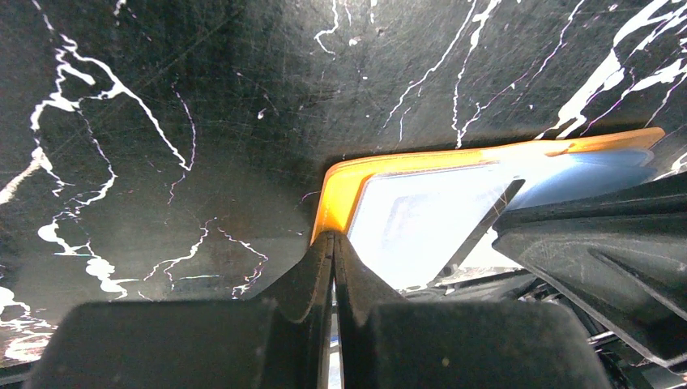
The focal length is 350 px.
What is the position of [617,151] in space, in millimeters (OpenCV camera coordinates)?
(128, -21, 157)

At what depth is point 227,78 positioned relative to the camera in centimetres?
7.8

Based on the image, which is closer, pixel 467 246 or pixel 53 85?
pixel 53 85

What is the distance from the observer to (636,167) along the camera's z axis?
0.166 m

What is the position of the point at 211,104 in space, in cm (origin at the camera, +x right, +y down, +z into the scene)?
(-3.0, -2.2, 8.3)

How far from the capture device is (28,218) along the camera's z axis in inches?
3.73

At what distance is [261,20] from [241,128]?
0.095 feet

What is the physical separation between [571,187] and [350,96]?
0.413 ft

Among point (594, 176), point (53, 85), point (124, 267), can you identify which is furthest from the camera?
point (594, 176)

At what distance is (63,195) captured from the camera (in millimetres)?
92

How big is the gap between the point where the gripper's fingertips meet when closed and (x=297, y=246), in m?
0.016

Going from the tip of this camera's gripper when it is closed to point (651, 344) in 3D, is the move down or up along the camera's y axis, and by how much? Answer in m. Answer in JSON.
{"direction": "down", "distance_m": 0.043}

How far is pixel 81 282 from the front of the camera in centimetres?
12.8

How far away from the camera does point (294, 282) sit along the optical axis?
3.54 inches

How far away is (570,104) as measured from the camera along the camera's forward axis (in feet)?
0.410

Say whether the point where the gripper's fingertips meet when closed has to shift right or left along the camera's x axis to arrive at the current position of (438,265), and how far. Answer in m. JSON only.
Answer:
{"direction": "right", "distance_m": 0.060}

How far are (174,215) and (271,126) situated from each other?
47 mm

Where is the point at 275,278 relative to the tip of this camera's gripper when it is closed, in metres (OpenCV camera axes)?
(-0.028, 0.022, 0.025)

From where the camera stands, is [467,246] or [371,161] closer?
[371,161]

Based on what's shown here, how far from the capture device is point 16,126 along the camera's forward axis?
7.3 centimetres

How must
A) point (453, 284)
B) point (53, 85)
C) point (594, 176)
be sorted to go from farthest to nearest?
point (453, 284) → point (594, 176) → point (53, 85)

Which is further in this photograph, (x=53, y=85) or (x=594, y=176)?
(x=594, y=176)

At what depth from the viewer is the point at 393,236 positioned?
15.8cm

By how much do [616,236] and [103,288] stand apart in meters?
0.198

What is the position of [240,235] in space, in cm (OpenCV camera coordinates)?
(-3.7, 1.4, 13.3)

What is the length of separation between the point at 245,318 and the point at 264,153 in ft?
0.240

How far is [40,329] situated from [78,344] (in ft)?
0.536
